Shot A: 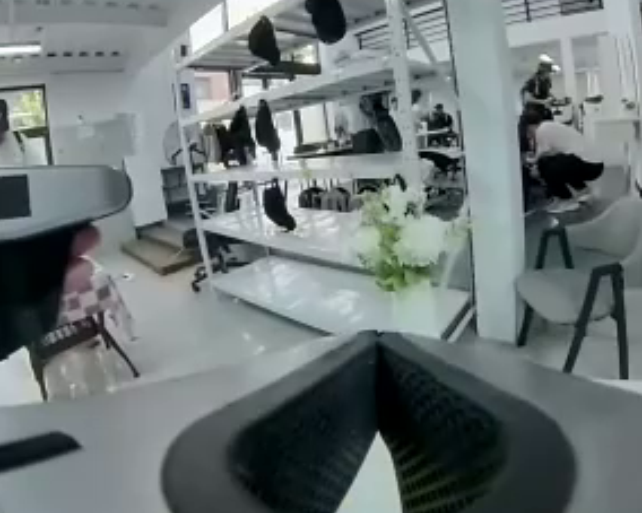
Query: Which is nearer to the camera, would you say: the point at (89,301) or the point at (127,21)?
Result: the point at (89,301)
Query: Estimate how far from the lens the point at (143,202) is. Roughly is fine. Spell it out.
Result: five hundred twenty-three centimetres
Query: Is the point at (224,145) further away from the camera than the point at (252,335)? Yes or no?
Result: yes
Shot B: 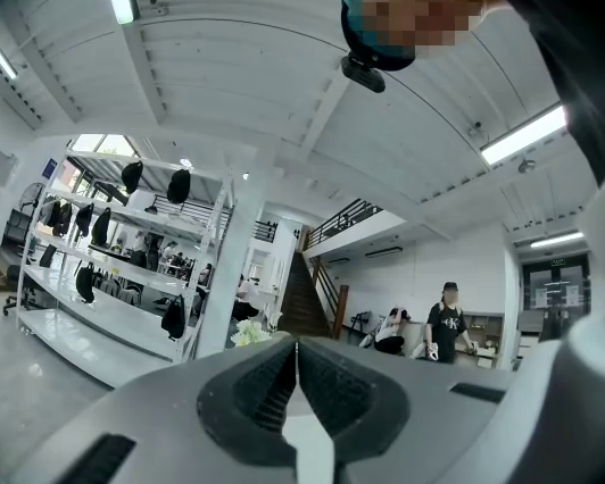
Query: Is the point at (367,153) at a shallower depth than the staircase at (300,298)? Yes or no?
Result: yes
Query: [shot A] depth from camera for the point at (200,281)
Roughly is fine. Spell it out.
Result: three hundred thirty centimetres
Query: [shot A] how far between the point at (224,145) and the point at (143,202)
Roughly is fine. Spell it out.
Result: one hundred fifty-eight centimetres
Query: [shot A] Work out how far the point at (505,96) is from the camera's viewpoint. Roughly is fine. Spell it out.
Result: one hundred twenty-seven centimetres
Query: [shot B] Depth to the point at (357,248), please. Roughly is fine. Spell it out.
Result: four hundred sixty-four centimetres
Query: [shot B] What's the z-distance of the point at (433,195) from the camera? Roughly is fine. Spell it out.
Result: two hundred twenty-six centimetres
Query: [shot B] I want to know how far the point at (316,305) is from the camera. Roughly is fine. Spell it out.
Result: four hundred twenty-six centimetres
